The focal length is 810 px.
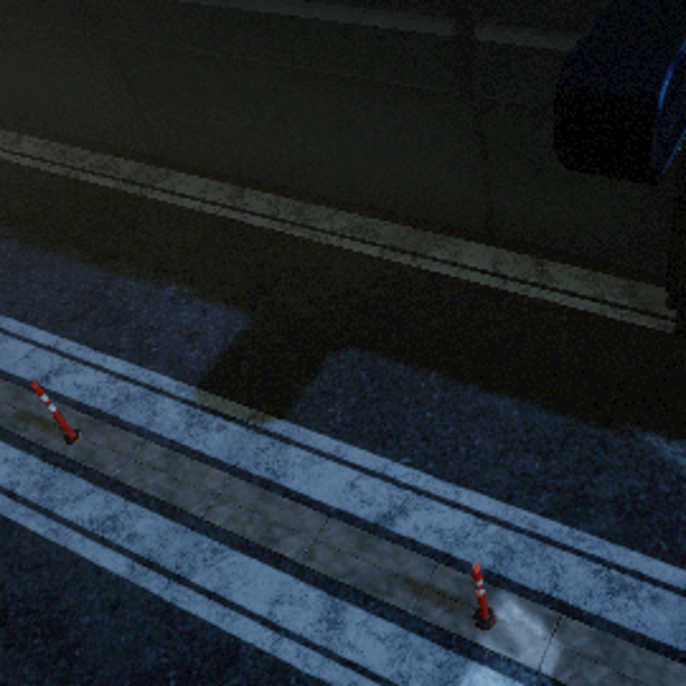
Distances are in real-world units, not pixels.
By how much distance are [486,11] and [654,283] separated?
3890 mm

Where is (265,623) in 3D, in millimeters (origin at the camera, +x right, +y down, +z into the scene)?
(-660, 2582, 7843)

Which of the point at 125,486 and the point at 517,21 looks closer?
the point at 517,21

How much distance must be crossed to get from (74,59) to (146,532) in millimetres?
7944

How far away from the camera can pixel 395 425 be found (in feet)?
29.7

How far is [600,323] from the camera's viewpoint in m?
9.39

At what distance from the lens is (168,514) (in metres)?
8.96

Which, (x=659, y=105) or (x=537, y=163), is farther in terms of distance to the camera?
(x=537, y=163)

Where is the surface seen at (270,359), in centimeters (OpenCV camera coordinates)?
(-82, 17, 1015)

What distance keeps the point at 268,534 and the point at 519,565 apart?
8.33 ft

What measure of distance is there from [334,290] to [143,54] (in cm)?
466

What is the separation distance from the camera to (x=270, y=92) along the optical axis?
11.2 meters

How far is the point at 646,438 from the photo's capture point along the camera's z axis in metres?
8.21

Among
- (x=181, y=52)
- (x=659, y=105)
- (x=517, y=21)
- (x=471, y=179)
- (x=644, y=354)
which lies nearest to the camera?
(x=659, y=105)

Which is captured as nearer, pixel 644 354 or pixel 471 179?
pixel 644 354

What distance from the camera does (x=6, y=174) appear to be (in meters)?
14.4

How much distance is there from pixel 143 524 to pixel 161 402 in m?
1.64

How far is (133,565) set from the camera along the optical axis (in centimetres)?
860

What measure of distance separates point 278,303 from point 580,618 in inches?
218

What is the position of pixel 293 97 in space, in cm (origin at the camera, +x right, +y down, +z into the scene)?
(-61, -334, 1101)

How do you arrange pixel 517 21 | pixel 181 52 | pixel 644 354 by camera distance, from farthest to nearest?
pixel 181 52 > pixel 644 354 > pixel 517 21

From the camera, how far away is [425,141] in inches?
403

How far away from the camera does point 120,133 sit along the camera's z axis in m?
13.9
